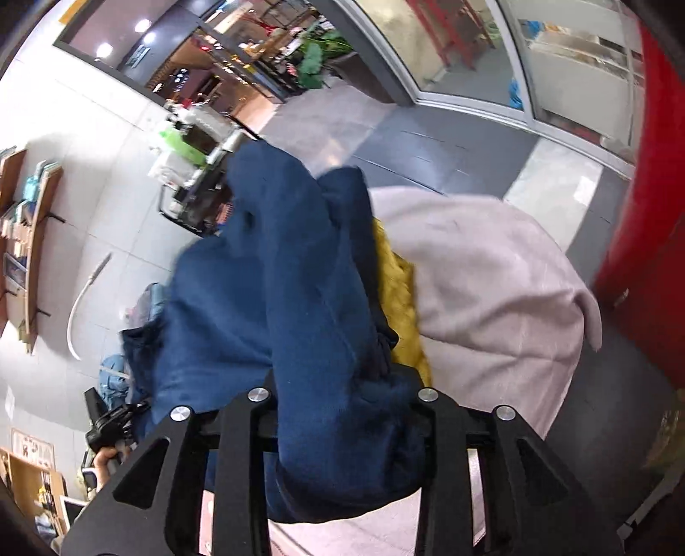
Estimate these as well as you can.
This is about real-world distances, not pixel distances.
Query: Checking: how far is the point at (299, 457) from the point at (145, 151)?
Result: Approx. 58.5 inches
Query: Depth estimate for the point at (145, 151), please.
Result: Approx. 36.7 inches
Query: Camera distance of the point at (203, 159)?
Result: Approx. 29.3 inches
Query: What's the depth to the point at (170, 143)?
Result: Approx. 26.1 inches
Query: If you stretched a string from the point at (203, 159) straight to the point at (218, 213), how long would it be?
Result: Approx. 8.2 inches
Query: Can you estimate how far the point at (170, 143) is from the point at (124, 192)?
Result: Approx. 24.6 inches
